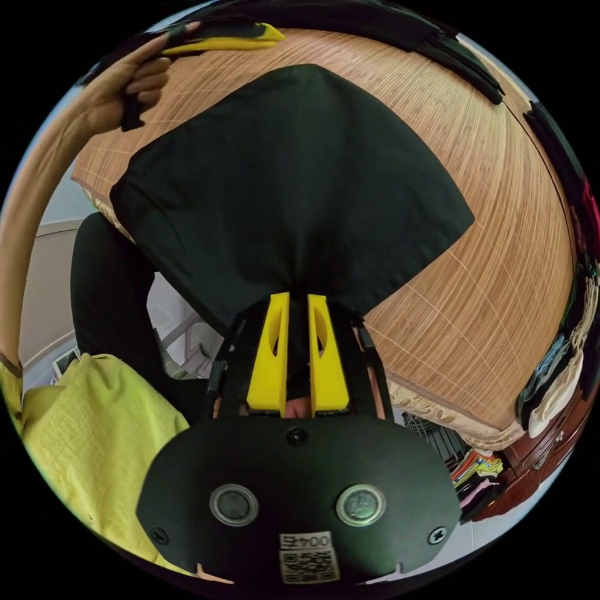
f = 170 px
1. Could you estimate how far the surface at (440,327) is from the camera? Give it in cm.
Close to 20.2cm.
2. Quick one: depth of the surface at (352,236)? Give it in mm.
About 151mm from the camera.
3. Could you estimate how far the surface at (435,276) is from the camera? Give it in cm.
Close to 18.4cm.
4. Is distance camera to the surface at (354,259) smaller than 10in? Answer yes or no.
yes
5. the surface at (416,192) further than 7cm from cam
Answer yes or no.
yes
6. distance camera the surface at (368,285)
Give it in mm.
Depth: 166mm.
